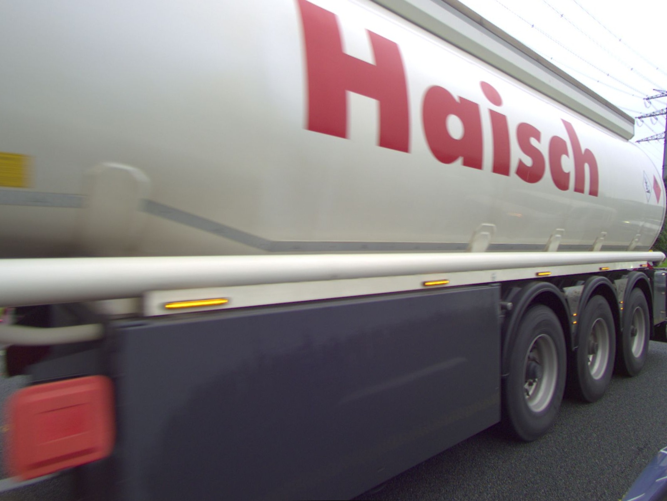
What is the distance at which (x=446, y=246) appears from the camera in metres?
2.78

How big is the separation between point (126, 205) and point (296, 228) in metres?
0.70

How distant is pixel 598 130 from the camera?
4420 mm

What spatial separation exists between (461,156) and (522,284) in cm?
137

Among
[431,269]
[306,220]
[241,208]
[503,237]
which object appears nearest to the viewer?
[241,208]

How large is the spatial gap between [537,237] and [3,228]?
3651mm

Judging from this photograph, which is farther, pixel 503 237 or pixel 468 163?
pixel 503 237

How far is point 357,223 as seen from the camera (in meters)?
2.16

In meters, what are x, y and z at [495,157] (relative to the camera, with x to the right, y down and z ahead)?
(1.09, -0.60, 2.77)

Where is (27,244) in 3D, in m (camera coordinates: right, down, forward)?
(-1.12, -0.02, 1.55)

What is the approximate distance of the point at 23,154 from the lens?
49.1 inches

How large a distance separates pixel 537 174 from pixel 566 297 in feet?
3.80

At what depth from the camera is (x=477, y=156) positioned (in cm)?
262

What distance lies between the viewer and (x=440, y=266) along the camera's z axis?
8.31 ft

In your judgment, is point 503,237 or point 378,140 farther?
point 503,237

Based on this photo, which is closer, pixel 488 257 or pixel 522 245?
pixel 488 257

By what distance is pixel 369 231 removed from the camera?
7.57ft

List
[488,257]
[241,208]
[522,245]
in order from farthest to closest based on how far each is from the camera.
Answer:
[522,245] → [488,257] → [241,208]

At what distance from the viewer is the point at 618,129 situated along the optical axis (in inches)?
225

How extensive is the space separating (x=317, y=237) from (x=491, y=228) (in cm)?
168

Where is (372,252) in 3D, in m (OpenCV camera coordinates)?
(0.20, 0.01, 2.08)

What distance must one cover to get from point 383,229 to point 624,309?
11.9 ft

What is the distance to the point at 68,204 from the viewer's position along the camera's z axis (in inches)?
59.0
